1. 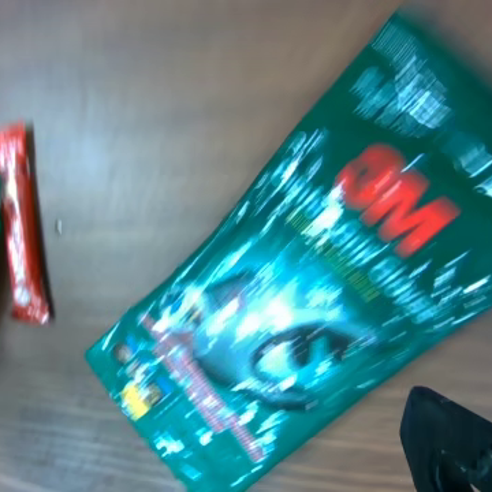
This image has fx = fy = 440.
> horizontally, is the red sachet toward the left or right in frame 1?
left
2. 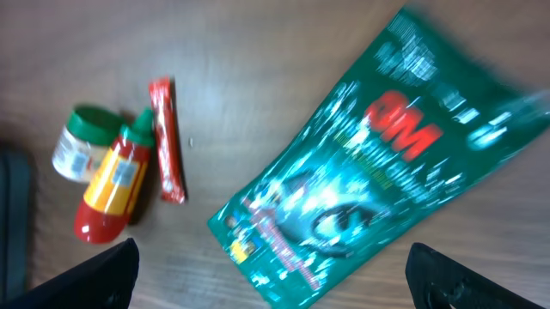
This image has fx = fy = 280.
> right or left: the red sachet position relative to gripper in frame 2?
left
